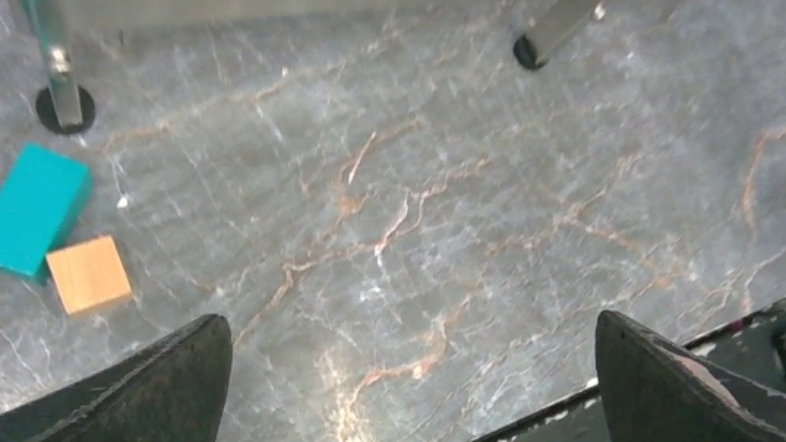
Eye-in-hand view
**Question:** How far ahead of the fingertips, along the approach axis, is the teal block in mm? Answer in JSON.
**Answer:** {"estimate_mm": 98}

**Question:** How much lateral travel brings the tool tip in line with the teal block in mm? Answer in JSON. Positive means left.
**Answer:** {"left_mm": 146}

